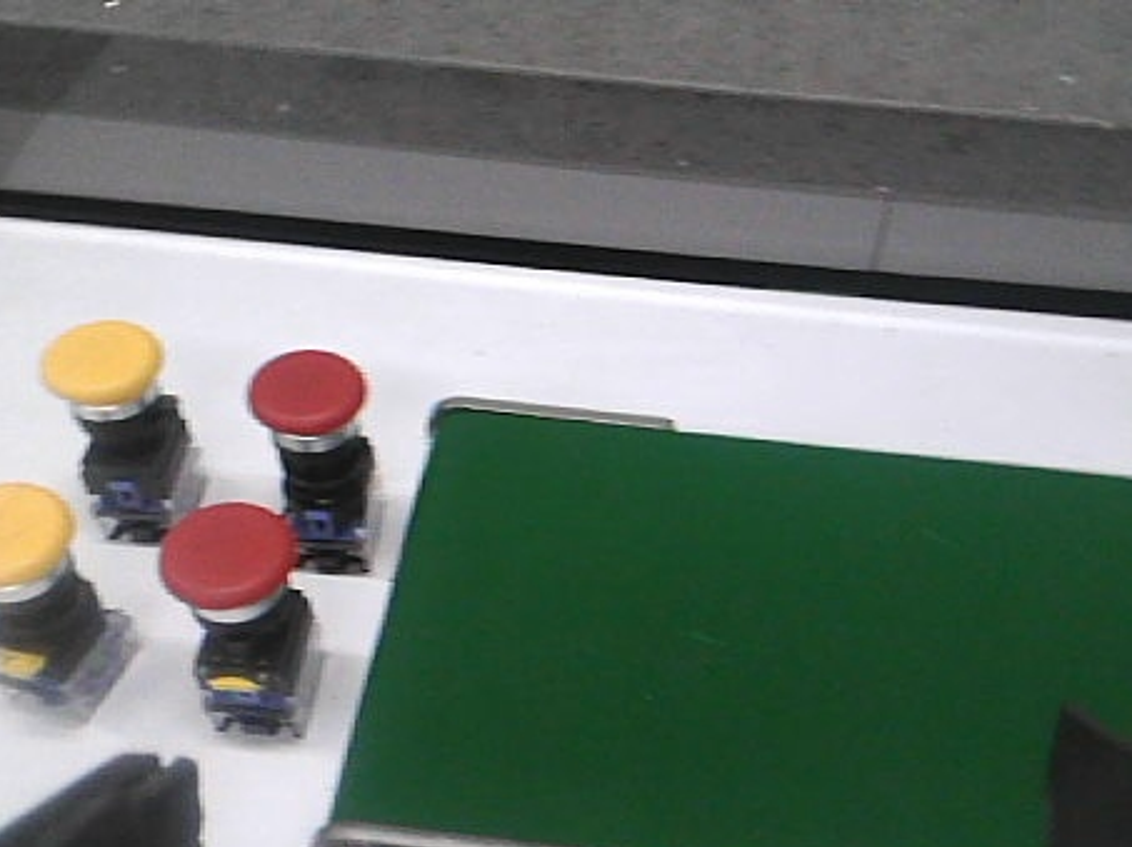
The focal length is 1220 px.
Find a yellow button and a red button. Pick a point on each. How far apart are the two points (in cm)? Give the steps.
Yellow button: at (101, 363), depth ≈ 39.8 cm
Red button: at (306, 393), depth ≈ 39.4 cm
Difference across the image ≈ 6.7 cm
Depth difference = 39.8 - 39.4 = 0.4 cm
Distance = sqrt(difference across the image^2 + depth difference^2) = sqrt(6.7^2 + 0.4^2) = 6.7 cm
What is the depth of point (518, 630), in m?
0.345
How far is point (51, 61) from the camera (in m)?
0.507
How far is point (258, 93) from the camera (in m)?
0.510
